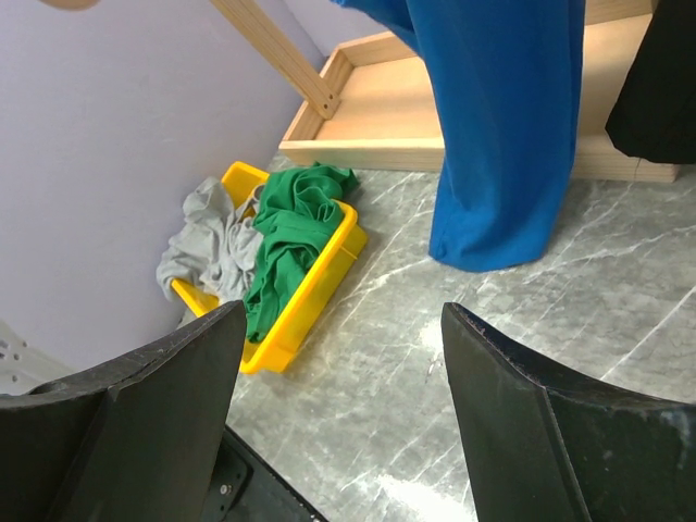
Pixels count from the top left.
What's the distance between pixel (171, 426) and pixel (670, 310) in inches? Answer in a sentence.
The distance is about 15.5 inches.
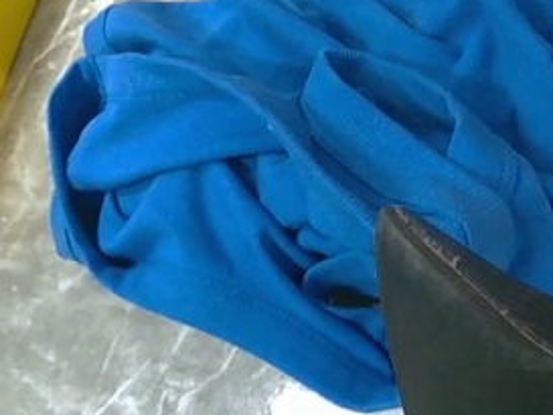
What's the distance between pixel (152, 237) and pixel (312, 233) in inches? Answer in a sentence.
The distance is about 3.0 inches.
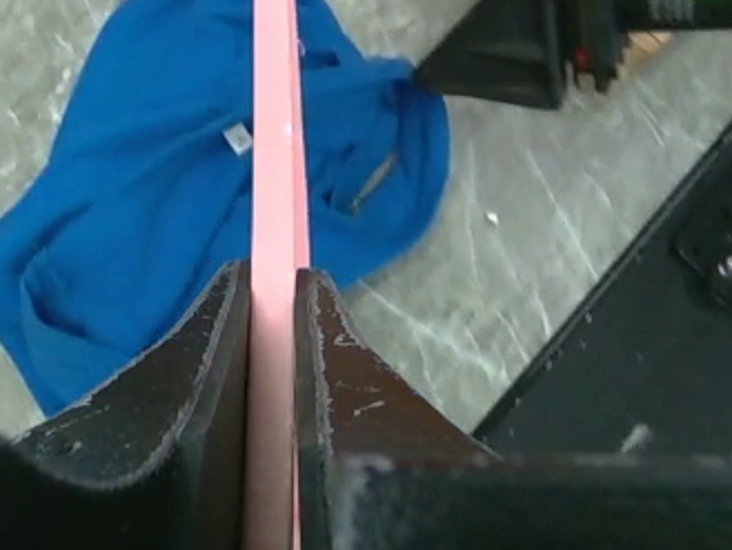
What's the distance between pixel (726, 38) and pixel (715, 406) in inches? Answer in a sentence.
The distance is about 11.2 inches.
